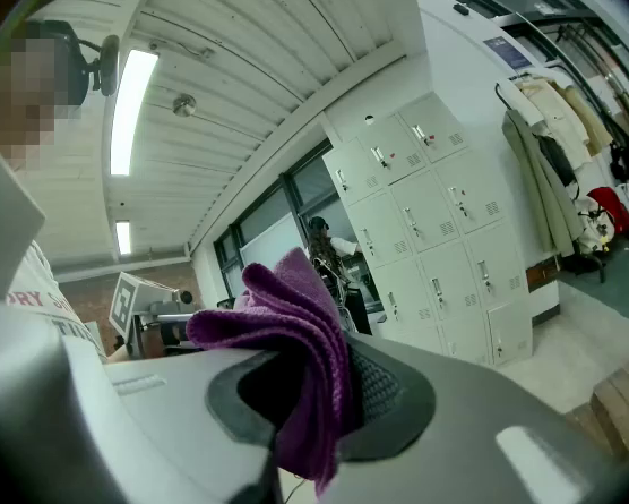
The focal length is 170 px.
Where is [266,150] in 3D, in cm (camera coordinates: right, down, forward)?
(-66.4, -136.1, 207.1)

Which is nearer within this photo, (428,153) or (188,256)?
(428,153)

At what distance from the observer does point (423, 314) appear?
3.050 ft

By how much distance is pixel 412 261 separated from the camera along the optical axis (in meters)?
0.942

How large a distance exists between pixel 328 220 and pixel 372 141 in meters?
1.262

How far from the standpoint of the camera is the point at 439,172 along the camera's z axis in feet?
2.578

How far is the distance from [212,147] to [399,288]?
2523 millimetres

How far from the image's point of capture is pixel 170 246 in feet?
11.977

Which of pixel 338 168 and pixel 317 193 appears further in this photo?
pixel 317 193

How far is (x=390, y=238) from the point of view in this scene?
3.280 feet

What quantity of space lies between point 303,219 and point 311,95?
1.574 m

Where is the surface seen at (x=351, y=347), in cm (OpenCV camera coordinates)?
(2.0, 5.3, 8.7)

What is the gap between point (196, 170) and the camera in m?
2.015

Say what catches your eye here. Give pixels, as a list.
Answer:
- cloth (298,346)

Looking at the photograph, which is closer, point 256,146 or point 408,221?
point 408,221

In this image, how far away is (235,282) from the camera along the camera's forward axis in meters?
3.637

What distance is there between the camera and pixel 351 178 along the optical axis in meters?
1.090

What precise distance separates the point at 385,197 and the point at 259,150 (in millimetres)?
1980
